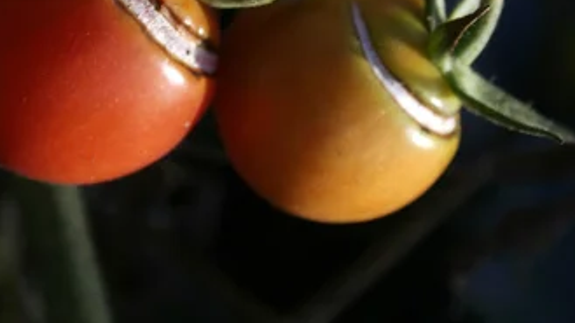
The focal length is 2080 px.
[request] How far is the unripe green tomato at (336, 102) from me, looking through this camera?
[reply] I'd say 22 cm.
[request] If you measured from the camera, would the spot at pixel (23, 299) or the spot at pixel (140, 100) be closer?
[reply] The spot at pixel (140, 100) is nearer.
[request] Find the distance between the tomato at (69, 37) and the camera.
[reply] It's 21 cm away.
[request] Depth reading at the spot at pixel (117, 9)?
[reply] 21 cm, roughly.
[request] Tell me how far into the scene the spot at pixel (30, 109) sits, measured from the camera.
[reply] The camera is 22 cm from the spot at pixel (30, 109).
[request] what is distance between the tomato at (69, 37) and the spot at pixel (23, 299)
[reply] ~12 cm
